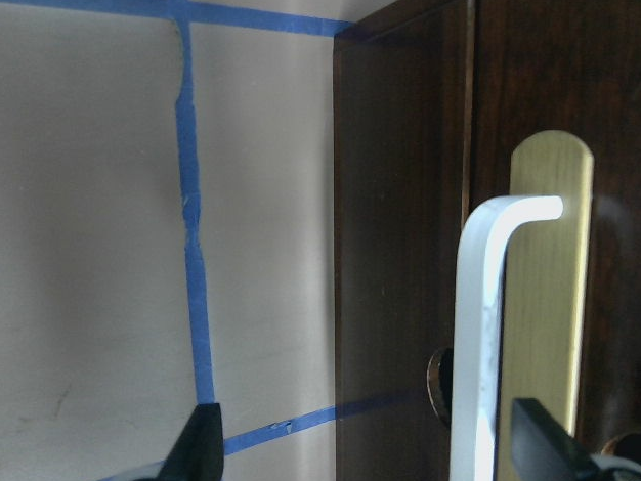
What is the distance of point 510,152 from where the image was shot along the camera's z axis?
174mm

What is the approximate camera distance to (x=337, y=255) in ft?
0.966

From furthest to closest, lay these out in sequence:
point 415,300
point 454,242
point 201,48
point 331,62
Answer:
point 331,62
point 201,48
point 415,300
point 454,242

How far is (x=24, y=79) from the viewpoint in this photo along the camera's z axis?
0.705 feet

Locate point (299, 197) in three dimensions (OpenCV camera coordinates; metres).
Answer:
(-0.013, -0.026, 0.283)

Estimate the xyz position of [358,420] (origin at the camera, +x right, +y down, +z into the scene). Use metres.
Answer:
(0.023, 0.107, 0.283)

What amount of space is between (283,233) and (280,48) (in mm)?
105

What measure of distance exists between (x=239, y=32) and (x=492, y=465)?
0.234 metres

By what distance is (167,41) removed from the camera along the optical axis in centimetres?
24.0

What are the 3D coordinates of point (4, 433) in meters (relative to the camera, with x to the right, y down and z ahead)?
(-0.151, 0.092, 0.227)

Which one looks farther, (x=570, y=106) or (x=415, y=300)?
(x=415, y=300)

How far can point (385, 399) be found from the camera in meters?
0.254

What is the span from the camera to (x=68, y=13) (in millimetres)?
220

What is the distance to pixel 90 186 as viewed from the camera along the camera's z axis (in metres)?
0.232

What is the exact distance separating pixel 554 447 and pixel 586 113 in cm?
10.0

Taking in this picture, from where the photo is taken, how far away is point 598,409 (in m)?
0.149

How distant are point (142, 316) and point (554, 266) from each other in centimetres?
19.7

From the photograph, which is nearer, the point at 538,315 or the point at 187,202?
the point at 538,315

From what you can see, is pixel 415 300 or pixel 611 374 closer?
pixel 611 374

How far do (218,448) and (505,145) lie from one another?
0.143m

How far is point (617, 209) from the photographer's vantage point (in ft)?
0.466

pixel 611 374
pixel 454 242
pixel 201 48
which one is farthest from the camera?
pixel 201 48

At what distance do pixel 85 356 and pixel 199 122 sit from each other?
0.436 feet
